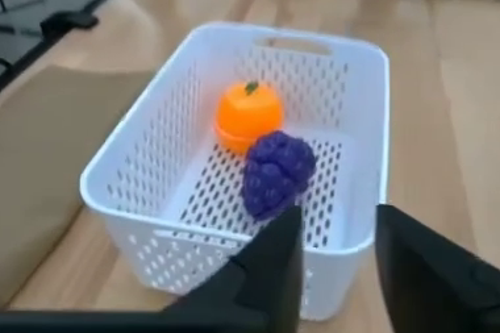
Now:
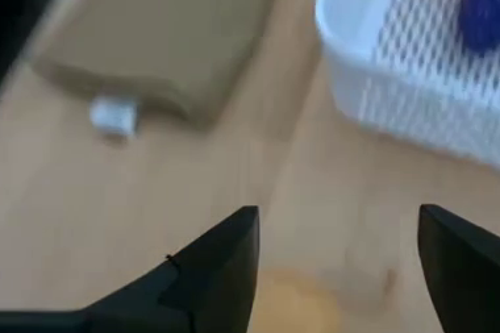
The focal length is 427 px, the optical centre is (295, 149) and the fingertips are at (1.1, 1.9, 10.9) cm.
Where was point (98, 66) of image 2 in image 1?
out of view
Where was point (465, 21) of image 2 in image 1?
[244, 192]
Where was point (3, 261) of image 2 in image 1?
out of view
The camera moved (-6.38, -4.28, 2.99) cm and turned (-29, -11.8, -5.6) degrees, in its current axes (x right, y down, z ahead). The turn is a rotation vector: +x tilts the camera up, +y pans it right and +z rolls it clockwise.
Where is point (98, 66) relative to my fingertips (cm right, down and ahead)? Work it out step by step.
In image 1: out of view, so can't triangulate
Estimated depth ~ 24.9 cm
Right of the camera = (x - centre x) * depth / focal length = (98 - 295) * 24.9 / 427 = -11.5 cm
Down from the camera = (y - centre y) * depth / focal length = (66 - 149) * 24.9 / 427 = -4.8 cm
From the fingertips = (right, down, depth) - fingertips = (-11.5, -4.8, 24.9) - (1.1, 1.9, 10.9) = (-12.6, -6.7, 14.0) cm
Between the fingers? no
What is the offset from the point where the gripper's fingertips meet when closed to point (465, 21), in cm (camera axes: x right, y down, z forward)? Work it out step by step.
In image 1: (244, 192)
Lens distortion: small
Without the rotation = (244, 192) rotated by (29, 11.8, 5.6) degrees = (341, -36)
Shift in x = 341 - 465 = -124 px
Pixels from centre = 341 - 295 = 46 px
Depth = (focal length * move right - pixels from centre * move ahead) / shift = (427 * (-6.38) - 46 * 2.99) / (-124) = (-2724.26 - 137.54) / (-124) = -2861.8 / (-124) = 23.1 cm
Right of the camera = (x - centre x) * depth / focal length = (465 - 295) * 23.1 / 427 = 9.2 cm
Down from the camera = (y - centre y) * depth / focal length = (21 - 149) * 23.1 / 427 = -6.9 cm
From the fingertips = (right, down, depth) - fingertips = (9.2, -6.9, 23.1) - (1.1, 1.9, 10.9) = (8.1, -8.8, 12.2) cm
Between the fingers? no
